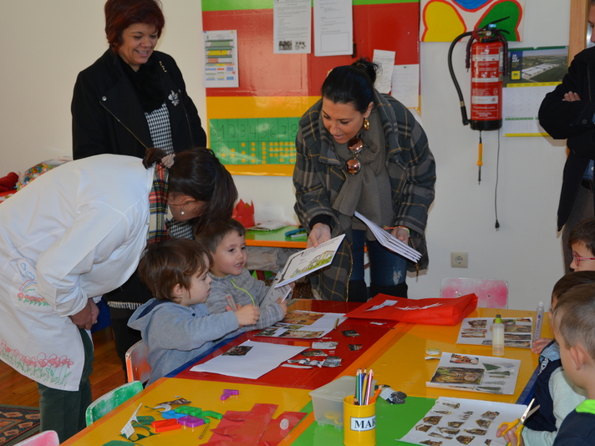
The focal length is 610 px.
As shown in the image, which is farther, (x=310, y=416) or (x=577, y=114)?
(x=577, y=114)

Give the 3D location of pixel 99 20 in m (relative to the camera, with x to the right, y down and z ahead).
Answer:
(-1.42, -1.46, 4.41)

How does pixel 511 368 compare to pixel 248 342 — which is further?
pixel 248 342

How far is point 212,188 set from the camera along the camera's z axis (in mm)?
1835

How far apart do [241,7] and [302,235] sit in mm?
1597

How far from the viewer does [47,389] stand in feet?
6.46

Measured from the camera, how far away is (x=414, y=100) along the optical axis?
3.78 meters

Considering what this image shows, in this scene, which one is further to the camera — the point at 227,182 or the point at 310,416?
the point at 227,182

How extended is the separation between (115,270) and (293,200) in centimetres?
236

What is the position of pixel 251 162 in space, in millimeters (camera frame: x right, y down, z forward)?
(-319, -417, 4206)

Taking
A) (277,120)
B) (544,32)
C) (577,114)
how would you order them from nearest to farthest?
(577,114) < (544,32) < (277,120)

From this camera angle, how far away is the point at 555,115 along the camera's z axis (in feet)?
8.54

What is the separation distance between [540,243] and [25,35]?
3968 mm

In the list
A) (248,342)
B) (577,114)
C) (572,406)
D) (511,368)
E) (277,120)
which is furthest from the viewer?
(277,120)

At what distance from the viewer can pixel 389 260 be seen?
2554 mm

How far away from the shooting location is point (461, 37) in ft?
11.8

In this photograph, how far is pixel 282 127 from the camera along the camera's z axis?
409 cm

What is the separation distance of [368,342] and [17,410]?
2.14 metres

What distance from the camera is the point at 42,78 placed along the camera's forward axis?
4.66m

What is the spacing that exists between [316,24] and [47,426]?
287 cm

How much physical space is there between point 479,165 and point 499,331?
210cm

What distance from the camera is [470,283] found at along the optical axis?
2633 mm

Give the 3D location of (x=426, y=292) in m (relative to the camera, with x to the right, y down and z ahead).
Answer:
(0.85, 0.46, 4.00)
